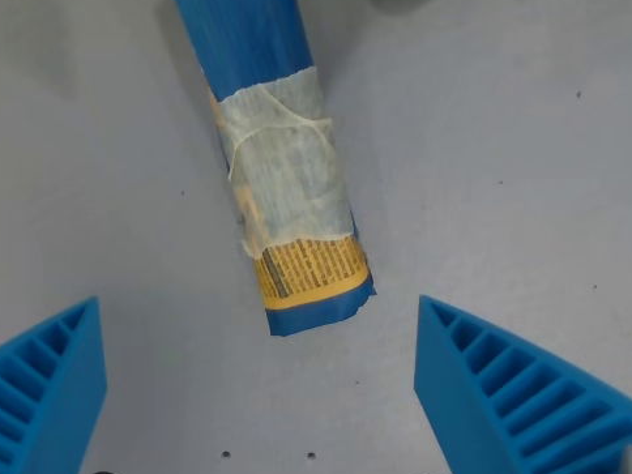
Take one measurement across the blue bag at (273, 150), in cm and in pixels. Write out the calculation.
True size: about 3.6 cm
Edge pixels: (227, 164), (331, 135)
Size in the image = sqrt((331 - 227)^2 + (164 - 135)^2) = 108 px
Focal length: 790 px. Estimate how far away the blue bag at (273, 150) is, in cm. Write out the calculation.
Depth = focal length * true size / size in the image = 790 * 3.6 / 108 = 26.3 cm
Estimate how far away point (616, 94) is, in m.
0.274
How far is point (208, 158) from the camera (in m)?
0.283
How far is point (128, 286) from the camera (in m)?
0.304
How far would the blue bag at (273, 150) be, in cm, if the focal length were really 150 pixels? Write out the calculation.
Depth = focal length * true size / size in the image = 150 * 3.6 / 108 = 5.0 cm
